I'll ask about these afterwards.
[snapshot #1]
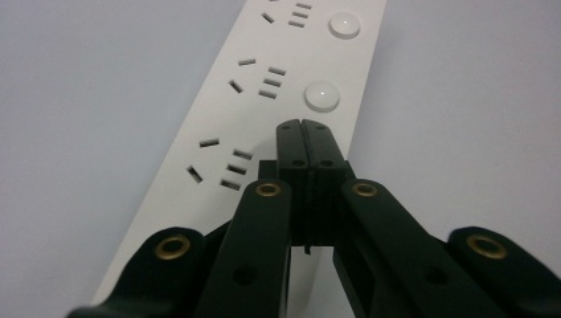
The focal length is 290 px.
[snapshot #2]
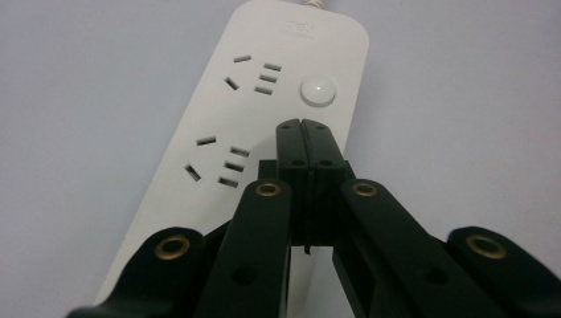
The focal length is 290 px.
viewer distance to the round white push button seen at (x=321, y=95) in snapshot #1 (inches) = 5
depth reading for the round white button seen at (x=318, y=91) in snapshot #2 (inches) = 5
